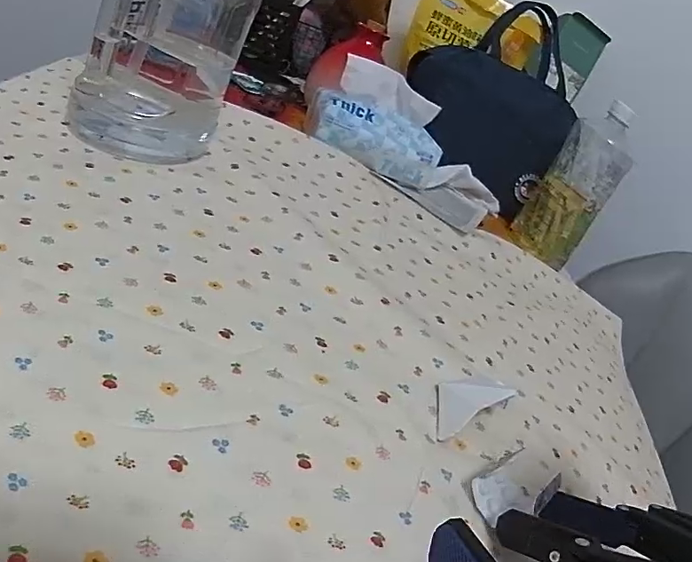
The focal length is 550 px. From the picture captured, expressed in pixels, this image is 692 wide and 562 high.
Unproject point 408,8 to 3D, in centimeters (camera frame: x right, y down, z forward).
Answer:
(12.9, -46.2, 84.7)

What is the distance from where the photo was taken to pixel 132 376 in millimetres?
213

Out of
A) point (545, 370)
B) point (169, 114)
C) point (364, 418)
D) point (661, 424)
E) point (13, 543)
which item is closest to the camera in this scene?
point (13, 543)

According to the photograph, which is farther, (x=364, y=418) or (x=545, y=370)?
(x=545, y=370)

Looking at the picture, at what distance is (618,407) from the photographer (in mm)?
450

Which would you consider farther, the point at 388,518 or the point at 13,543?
the point at 388,518

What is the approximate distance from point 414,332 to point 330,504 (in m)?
0.157

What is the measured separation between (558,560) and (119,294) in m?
0.239

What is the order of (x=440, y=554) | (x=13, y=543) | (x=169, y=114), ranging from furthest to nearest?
(x=169, y=114), (x=13, y=543), (x=440, y=554)

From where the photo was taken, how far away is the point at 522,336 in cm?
44.3

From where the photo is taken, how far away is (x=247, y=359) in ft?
0.844

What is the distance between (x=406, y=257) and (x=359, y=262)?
0.226 feet

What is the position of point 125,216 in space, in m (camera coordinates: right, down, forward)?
(-0.130, -0.042, 0.308)

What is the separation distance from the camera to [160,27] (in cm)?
33.2

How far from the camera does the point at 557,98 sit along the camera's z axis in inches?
26.08

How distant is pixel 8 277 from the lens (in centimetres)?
22.3

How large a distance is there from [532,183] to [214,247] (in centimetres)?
50.3

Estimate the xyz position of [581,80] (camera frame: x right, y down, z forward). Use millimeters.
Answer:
(441, -369, 880)

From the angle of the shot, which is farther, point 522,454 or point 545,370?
point 545,370

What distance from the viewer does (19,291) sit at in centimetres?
21.9

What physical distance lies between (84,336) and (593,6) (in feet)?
3.450

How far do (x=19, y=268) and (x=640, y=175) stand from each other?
114.6cm

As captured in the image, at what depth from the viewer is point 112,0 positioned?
0.318m
